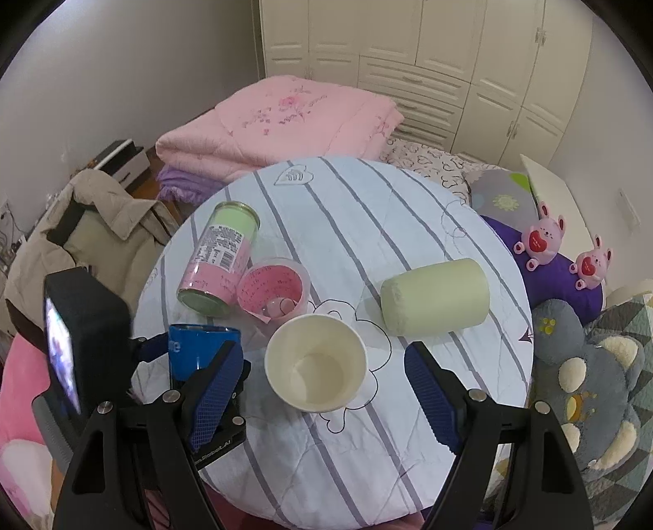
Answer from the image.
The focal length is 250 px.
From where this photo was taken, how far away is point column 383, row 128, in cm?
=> Approximately 108.1 centimeters
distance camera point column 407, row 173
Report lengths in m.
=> Approximately 0.442 meters
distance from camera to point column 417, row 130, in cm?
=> Approximately 164.6 centimeters
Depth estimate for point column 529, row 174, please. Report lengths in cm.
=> Approximately 98.7 centimeters
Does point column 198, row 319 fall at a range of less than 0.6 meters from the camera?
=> Yes
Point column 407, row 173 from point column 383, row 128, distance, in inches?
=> Approximately 32.0 inches
